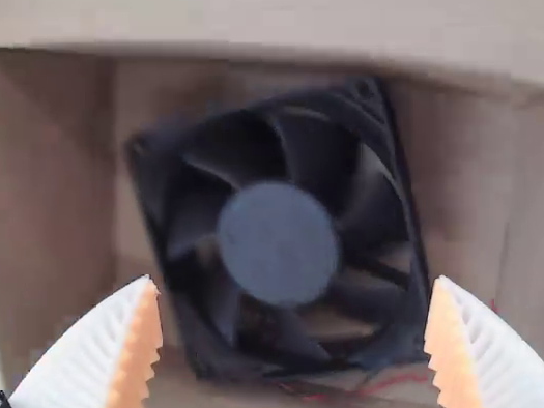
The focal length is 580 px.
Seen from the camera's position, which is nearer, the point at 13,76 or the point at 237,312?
the point at 13,76

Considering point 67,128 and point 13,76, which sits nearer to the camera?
point 13,76

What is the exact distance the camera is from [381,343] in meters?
0.198

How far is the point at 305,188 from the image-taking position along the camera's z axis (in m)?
0.185

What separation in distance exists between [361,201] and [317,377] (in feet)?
0.252

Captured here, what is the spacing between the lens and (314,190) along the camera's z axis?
186 mm

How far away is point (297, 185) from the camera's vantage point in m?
0.185

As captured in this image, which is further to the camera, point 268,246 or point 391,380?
point 391,380

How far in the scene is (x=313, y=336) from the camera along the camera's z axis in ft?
0.676

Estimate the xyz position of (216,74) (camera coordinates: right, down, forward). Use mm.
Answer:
(-21, -49, 208)

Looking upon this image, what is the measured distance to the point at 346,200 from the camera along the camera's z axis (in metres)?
0.190

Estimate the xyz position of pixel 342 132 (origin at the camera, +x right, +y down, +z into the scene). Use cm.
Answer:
(2.3, -2.3, 18.3)

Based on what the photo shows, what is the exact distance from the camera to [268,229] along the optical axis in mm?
190

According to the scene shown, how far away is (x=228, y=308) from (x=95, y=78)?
0.332 feet

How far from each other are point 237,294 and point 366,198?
58 millimetres

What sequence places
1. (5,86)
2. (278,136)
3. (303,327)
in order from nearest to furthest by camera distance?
(5,86)
(278,136)
(303,327)

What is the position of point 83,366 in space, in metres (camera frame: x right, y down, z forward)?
(-0.038, 0.033, 0.106)

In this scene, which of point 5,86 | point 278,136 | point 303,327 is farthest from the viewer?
point 303,327

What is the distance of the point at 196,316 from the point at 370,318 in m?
0.064

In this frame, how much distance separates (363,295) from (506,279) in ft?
0.172

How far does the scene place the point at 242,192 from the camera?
7.45 inches

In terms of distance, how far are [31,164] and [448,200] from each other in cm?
14.6

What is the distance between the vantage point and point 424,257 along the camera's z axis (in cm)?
19.4
